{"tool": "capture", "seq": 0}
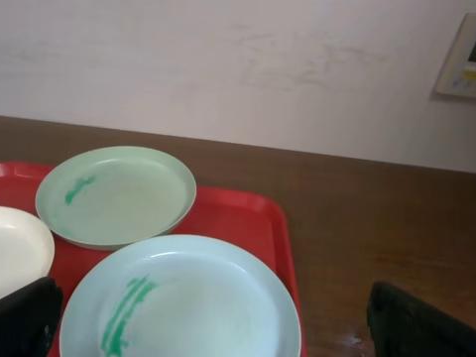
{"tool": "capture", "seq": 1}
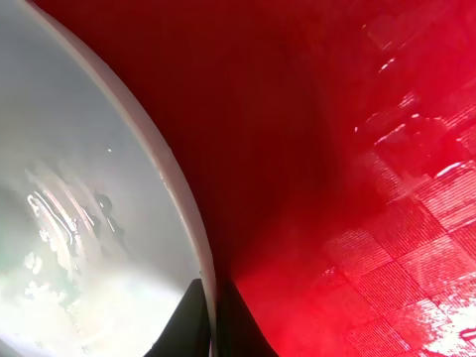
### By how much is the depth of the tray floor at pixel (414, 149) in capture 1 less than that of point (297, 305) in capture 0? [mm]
209 mm

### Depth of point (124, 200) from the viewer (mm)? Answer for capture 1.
roughly 88 mm

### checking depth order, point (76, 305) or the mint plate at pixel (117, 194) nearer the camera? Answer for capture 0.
point (76, 305)

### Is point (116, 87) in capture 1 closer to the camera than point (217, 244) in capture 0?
yes

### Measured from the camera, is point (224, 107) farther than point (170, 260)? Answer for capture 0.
yes

